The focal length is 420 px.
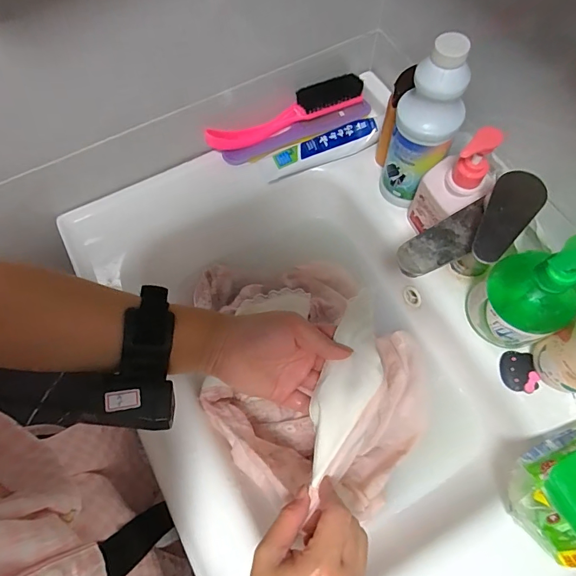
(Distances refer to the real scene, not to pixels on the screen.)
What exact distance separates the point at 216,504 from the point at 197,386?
119mm

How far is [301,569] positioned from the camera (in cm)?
26.8

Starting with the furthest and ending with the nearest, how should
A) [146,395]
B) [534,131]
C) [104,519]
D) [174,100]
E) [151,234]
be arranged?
[151,234] > [174,100] > [534,131] > [104,519] > [146,395]

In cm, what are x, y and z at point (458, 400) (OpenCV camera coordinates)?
(19.8, 13.1, 48.3)

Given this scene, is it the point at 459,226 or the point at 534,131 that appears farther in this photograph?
the point at 534,131

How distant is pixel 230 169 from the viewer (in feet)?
1.802

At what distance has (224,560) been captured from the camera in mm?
384

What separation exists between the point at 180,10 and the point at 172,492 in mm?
470

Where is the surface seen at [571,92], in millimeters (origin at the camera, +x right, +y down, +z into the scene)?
(283, -196, 416)

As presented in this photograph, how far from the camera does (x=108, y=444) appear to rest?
0.418m

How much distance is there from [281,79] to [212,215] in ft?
0.633

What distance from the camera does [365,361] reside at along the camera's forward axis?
34.3cm

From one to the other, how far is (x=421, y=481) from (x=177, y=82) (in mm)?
524

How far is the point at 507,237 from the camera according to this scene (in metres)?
0.349

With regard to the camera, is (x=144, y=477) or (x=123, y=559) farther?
(x=144, y=477)

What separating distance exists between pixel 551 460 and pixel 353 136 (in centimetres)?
41.8

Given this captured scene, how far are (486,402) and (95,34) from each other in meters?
0.542

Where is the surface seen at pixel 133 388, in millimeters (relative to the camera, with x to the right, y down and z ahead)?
(-113, 73, 304)

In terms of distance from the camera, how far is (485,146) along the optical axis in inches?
14.23

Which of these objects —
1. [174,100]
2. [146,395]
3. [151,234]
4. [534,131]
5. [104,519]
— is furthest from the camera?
[151,234]

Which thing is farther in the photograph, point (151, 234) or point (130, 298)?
point (151, 234)

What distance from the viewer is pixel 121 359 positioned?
0.308 m

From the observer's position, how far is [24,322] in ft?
0.929
